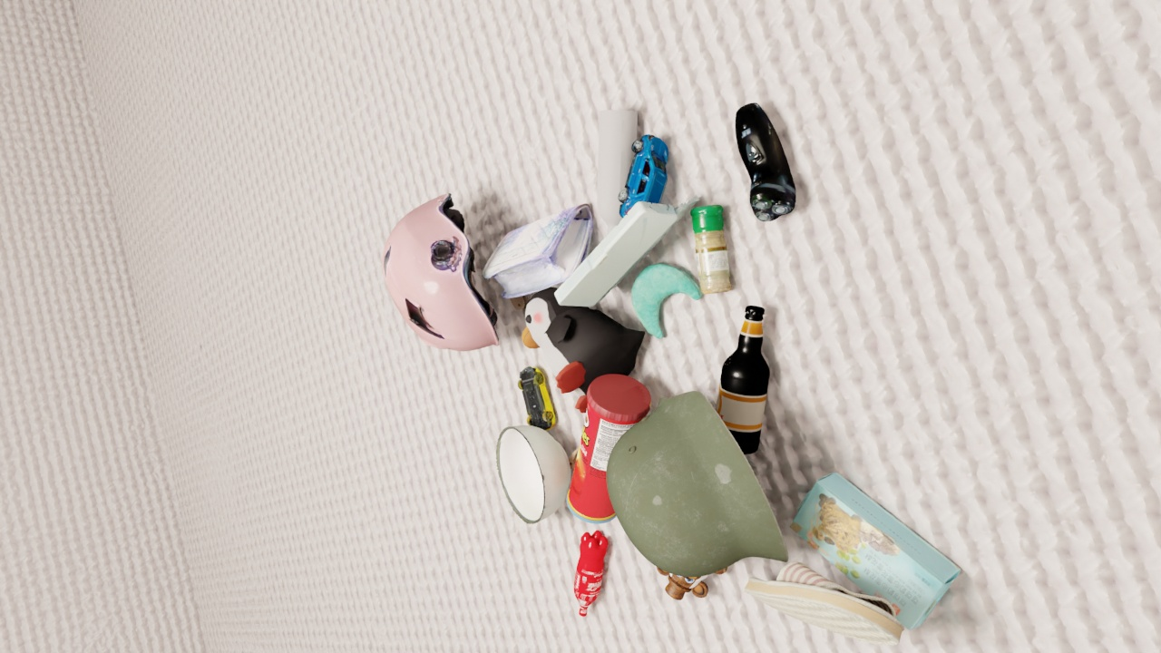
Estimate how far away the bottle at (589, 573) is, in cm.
127.8
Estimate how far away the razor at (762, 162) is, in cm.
98.0
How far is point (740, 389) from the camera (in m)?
1.00
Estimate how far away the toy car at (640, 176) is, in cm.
109.4
